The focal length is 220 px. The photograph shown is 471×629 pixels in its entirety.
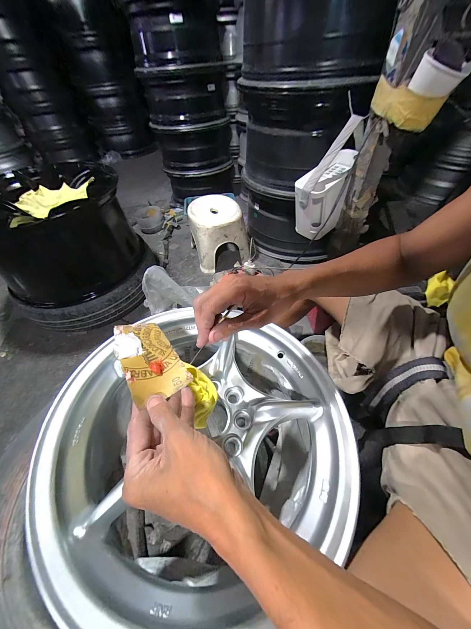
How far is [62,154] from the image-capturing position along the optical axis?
5.742ft

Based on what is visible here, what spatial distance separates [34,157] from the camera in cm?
173.8

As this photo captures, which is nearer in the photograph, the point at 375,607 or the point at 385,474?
the point at 375,607

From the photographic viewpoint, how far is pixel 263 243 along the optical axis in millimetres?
1049

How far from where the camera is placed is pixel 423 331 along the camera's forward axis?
409 mm

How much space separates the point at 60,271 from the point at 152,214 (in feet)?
2.01

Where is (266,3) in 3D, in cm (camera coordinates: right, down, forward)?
(8.4, -82.5, 58.5)

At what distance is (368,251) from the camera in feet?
1.16

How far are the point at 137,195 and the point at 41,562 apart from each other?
1622 millimetres

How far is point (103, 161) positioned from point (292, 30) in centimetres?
191.3

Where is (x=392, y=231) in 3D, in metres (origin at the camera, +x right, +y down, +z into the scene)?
(0.780, -0.410, 1.090)

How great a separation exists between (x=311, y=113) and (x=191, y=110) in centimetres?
62.0

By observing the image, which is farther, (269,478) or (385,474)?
(269,478)

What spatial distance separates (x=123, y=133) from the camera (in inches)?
61.93

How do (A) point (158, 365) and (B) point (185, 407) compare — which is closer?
(B) point (185, 407)

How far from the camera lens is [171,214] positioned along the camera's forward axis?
125.3 cm

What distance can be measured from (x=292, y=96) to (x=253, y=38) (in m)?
0.19

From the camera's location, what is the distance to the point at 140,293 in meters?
0.85

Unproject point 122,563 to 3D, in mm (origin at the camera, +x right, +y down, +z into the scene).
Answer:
(-118, 260, 230)

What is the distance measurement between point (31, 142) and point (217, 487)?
8.440 feet

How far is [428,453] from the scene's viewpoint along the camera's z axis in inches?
11.94

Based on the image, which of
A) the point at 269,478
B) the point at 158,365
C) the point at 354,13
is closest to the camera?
the point at 158,365

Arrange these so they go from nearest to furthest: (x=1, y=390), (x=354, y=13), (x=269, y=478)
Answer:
(x=269, y=478), (x=354, y=13), (x=1, y=390)
